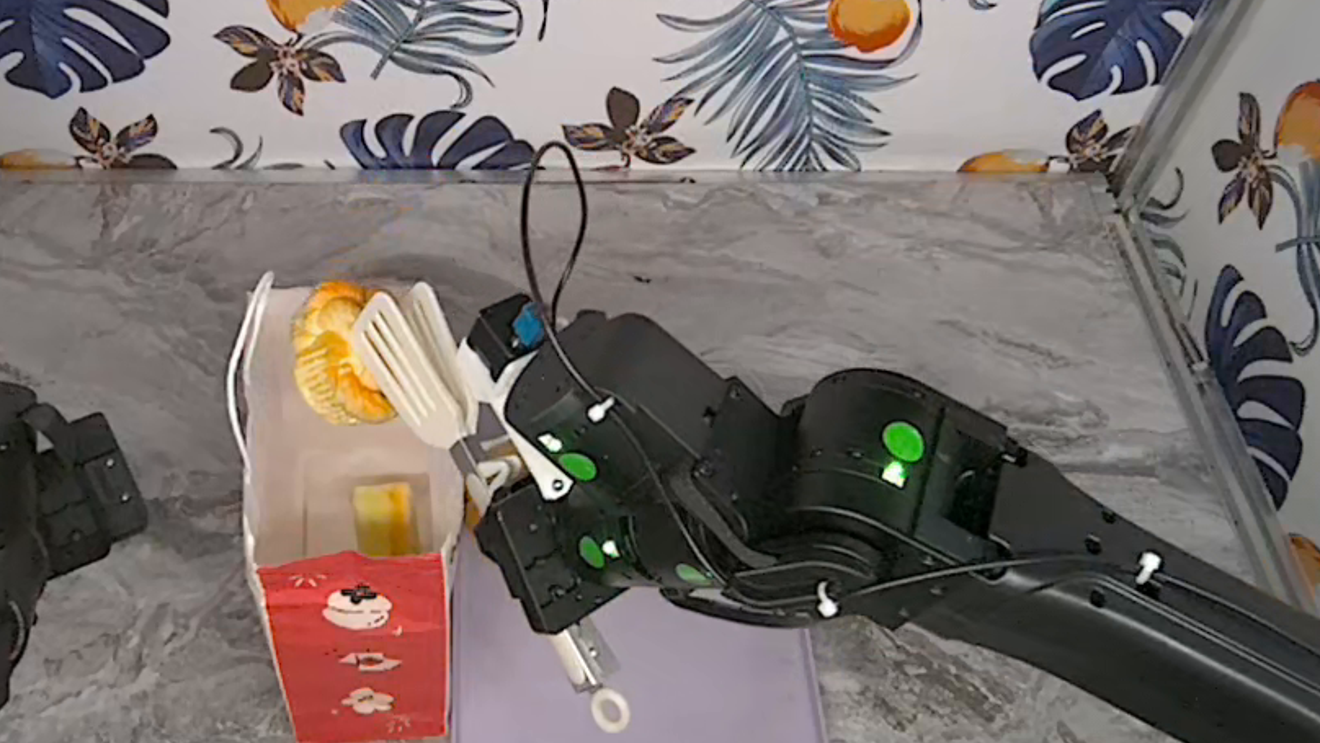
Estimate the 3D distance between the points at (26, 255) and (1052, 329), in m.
0.970
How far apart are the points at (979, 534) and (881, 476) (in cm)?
3.7
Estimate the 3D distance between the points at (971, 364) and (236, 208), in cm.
70.9
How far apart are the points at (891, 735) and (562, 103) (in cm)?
64.2
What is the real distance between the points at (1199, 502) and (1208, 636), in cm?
69.0
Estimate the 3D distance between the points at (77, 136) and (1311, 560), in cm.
118.6
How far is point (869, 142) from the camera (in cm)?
123.6
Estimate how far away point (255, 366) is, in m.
0.758
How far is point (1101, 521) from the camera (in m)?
0.431
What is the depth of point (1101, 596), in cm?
41.3
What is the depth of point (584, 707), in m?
0.613
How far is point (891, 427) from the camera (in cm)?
43.0
